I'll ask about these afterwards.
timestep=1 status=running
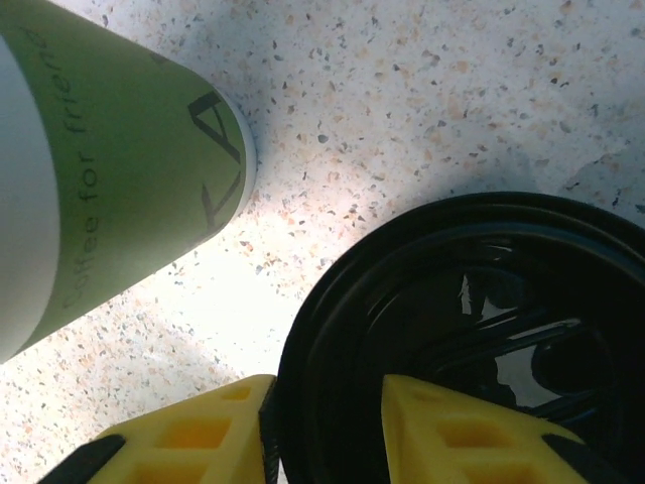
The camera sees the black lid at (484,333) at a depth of 11.3cm.
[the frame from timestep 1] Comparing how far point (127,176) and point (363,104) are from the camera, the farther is point (363,104).
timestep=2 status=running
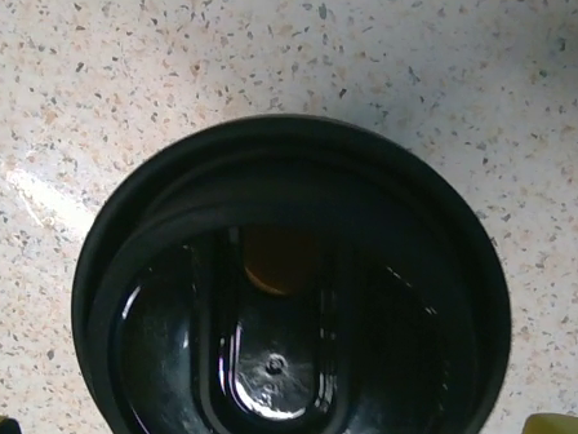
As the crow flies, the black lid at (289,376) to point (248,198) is 3.4cm.
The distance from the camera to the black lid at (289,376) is 9.0cm.
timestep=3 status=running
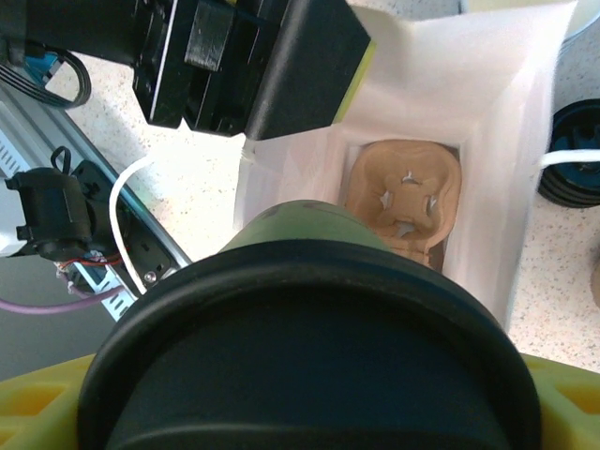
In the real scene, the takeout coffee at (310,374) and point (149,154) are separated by 48.9cm, point to point.
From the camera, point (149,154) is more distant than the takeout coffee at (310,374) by 42.9cm.
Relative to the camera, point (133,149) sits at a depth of 48.7cm.
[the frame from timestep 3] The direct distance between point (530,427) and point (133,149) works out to 51.8cm.
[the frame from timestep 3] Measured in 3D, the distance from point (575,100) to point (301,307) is 43.2cm.
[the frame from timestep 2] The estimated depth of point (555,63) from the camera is 18.8cm.
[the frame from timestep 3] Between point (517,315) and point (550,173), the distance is 14.4cm.
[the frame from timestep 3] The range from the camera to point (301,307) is 6.1cm.
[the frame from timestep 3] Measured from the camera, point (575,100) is 36.4cm away.
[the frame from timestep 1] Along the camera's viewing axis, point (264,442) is 7.2cm out.
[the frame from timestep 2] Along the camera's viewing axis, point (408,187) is 9.3cm out.
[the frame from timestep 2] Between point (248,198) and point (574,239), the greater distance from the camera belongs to point (574,239).
